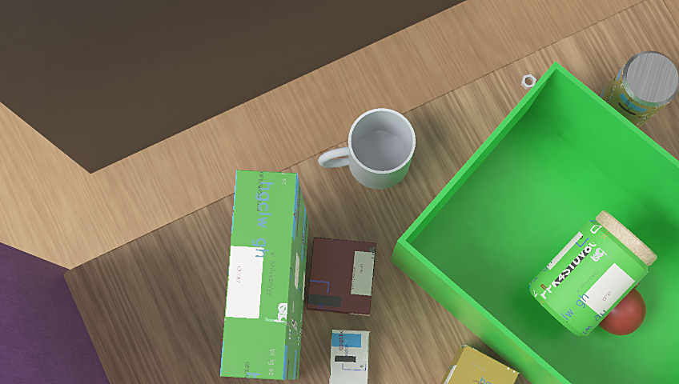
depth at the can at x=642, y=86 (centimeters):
108
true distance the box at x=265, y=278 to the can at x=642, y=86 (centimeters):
50
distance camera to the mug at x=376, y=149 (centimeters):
119
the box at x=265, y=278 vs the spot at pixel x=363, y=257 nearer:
box at x=265, y=278
